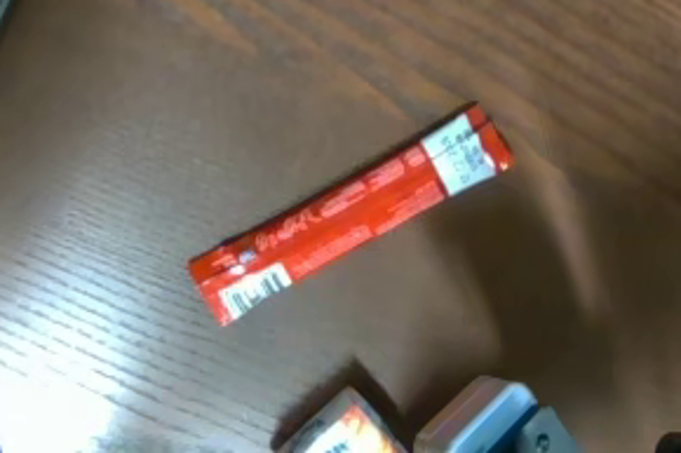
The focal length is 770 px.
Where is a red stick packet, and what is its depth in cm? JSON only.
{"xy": [449, 158], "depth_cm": 35.8}
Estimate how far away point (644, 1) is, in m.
0.36
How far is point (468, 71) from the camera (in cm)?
36.0
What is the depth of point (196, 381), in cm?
37.0
